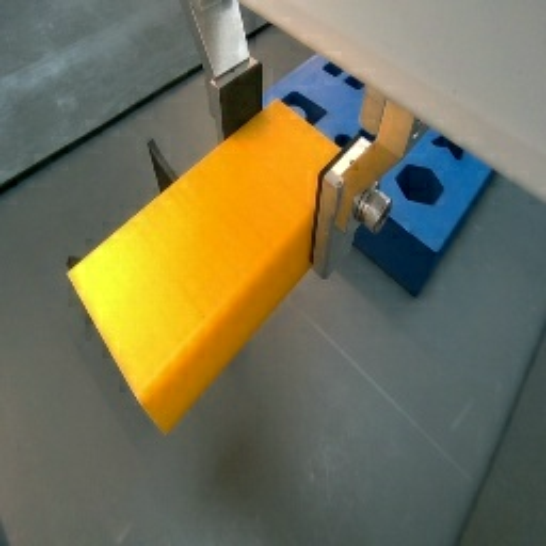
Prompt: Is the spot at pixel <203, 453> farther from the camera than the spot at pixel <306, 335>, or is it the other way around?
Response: The spot at pixel <306, 335>

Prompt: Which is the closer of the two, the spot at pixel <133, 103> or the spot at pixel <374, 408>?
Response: The spot at pixel <374, 408>

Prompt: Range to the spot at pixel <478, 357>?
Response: Approx. 27.9cm

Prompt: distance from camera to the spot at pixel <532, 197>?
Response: Approx. 36.6cm

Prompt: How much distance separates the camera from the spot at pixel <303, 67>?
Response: Approx. 40.5cm

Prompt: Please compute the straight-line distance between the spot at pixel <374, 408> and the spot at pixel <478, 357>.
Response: Approx. 10.0cm

